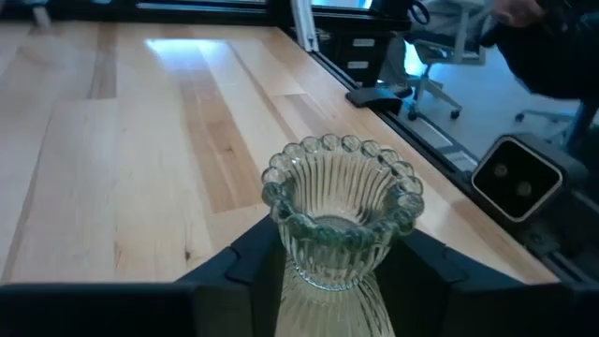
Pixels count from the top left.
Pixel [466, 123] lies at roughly 2201 mm from the camera.
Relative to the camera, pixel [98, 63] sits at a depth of 295 mm.
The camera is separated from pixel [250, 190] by 199 mm.
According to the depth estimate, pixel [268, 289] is 72 mm from the camera.
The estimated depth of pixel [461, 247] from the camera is 191 mm.
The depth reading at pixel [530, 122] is 2413 mm.
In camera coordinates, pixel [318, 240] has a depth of 75 mm.
